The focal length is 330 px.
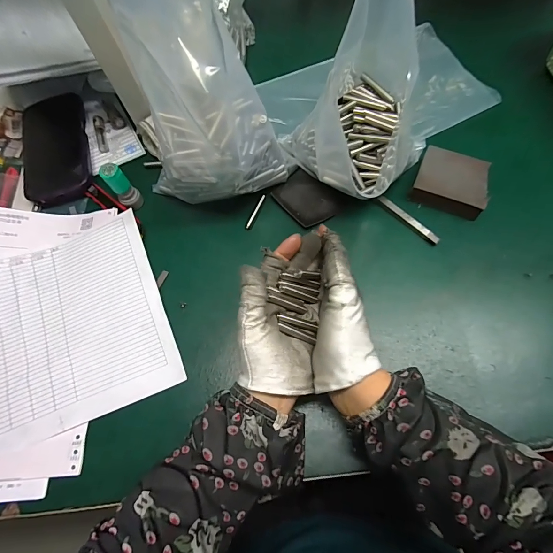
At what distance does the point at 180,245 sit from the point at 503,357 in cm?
37.5

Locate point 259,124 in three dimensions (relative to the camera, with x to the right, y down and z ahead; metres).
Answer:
(-0.017, -0.162, 0.358)

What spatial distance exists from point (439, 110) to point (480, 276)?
0.24 m

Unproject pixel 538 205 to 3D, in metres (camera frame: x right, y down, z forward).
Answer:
(0.321, -0.086, 0.386)

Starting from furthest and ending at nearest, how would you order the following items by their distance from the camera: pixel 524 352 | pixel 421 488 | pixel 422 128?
1. pixel 422 128
2. pixel 524 352
3. pixel 421 488

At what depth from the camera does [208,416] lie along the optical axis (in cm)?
26.2

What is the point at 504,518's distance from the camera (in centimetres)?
21.1

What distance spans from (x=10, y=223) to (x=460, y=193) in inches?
20.23

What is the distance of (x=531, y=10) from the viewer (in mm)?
550

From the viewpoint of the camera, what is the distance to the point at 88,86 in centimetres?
49.5

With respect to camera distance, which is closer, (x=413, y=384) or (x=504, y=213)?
(x=413, y=384)

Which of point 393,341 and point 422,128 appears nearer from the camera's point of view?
point 393,341

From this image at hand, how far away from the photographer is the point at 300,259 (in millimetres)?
311

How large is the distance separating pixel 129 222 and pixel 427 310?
347 millimetres

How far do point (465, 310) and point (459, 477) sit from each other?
0.555ft

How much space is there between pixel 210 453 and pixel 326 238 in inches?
7.90

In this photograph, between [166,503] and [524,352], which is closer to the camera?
[166,503]

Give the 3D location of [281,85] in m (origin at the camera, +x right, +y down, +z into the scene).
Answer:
(0.009, -0.269, 0.471)

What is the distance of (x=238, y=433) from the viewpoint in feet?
0.81

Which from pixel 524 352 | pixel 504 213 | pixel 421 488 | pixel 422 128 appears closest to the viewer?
pixel 421 488

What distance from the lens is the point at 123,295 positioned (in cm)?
36.7

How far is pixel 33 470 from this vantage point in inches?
12.25

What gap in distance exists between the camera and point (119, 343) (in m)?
0.35
